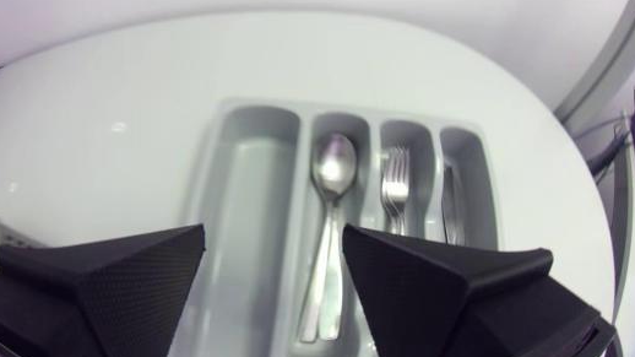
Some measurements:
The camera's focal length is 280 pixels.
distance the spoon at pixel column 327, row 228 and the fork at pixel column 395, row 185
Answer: 8.2 cm
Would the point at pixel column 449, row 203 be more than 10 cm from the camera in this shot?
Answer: yes
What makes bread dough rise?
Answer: Gas from yeast
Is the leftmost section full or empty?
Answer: The part of it in view is empty.
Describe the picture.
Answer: Black gripper fingers hover over a grey divided tray holding metal cutlery on a white rounded table.
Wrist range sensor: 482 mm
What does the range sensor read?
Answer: The range sensor reads 482 mm.
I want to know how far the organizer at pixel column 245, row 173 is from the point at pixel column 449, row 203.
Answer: 22.2 cm
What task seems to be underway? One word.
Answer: Sorting
